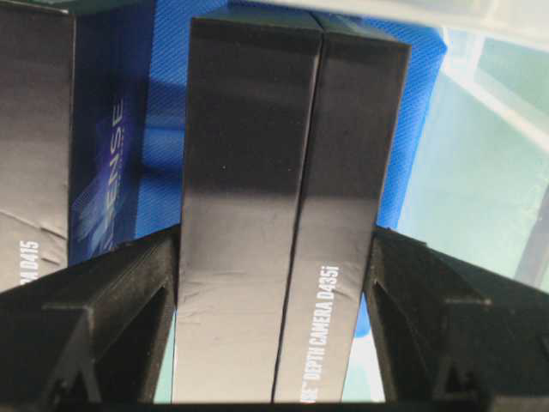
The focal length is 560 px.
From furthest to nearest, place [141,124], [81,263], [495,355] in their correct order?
1. [141,124]
2. [81,263]
3. [495,355]

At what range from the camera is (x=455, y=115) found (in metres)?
0.200

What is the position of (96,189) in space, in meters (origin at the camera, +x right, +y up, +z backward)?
(-0.052, 0.007, -0.167)

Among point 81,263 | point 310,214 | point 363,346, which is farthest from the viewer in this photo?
point 363,346

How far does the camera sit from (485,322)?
0.283ft

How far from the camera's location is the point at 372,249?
13.5 cm

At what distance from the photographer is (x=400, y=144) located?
226 mm

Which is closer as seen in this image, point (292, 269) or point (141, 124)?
point (292, 269)

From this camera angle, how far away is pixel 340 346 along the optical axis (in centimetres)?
15.6

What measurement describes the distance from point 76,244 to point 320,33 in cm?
9.0

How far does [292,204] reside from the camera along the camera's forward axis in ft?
0.444

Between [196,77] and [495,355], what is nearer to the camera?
[495,355]

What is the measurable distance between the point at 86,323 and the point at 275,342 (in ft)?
0.245

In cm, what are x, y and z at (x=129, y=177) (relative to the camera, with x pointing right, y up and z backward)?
(-5.3, 1.4, -20.6)

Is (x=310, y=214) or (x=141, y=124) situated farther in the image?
(x=141, y=124)

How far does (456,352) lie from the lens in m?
0.088

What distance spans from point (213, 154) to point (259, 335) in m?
0.055

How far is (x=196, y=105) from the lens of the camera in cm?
12.2

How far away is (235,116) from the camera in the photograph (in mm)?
124

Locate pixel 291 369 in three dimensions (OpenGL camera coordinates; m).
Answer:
(0.006, -0.045, -0.160)

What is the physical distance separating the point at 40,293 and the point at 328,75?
7.3 cm

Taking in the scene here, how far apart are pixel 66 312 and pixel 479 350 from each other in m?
0.065

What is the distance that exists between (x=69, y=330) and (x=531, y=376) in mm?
68
